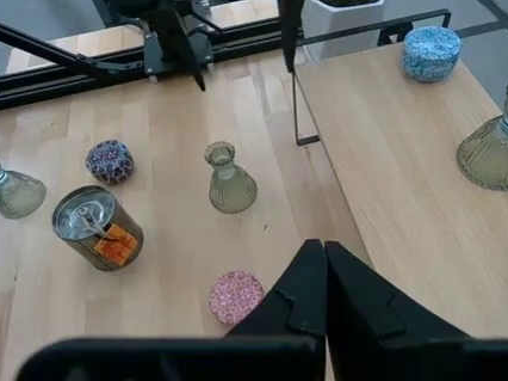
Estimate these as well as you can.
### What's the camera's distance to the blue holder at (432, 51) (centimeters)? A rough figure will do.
~42 cm.

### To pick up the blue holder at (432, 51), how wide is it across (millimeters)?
~60 mm.

